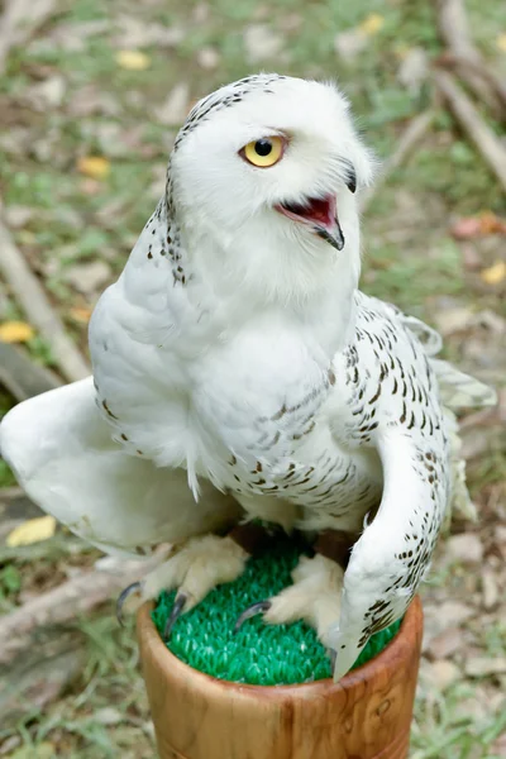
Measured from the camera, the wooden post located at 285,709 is one hundred twenty-five centimetres away.
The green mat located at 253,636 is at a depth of one hundred thirty centimetres.
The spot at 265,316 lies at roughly one hundred fourteen centimetres from the camera.
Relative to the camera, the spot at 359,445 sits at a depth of one hundred twenty-two centimetres.
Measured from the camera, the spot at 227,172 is one hundred eight centimetres away.
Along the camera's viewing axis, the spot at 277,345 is one hundred fifteen centimetres out.
